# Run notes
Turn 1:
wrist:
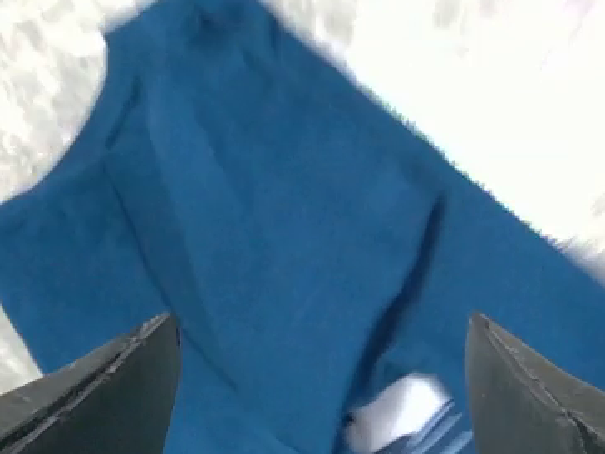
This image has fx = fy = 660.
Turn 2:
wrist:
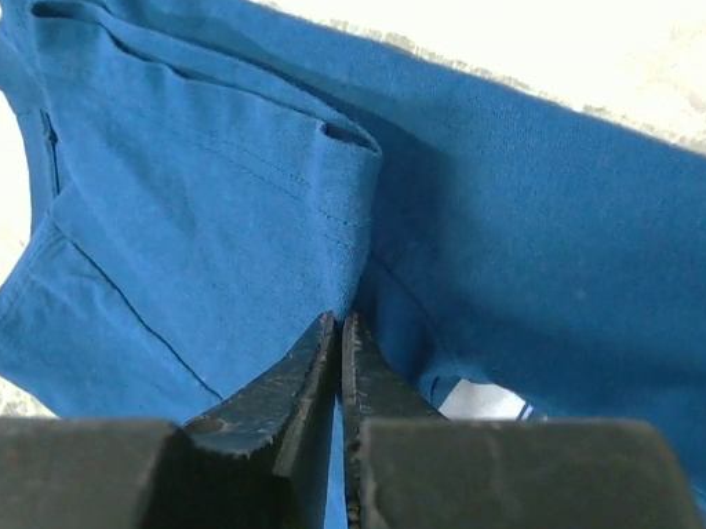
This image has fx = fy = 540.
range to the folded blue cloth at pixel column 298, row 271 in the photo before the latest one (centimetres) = 30.1
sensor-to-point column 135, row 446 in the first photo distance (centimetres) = 12.0
